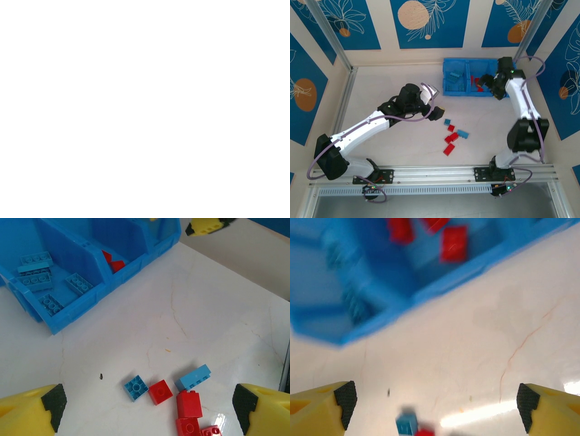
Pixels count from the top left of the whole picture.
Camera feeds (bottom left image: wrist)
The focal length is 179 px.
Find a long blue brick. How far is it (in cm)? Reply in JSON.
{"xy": [193, 377], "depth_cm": 32.3}
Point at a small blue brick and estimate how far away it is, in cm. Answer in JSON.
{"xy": [136, 388], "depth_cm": 31.4}
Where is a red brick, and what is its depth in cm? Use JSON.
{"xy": [161, 392], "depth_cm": 31.1}
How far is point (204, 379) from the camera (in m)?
0.332
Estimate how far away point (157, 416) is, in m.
0.307
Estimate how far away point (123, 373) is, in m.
0.338
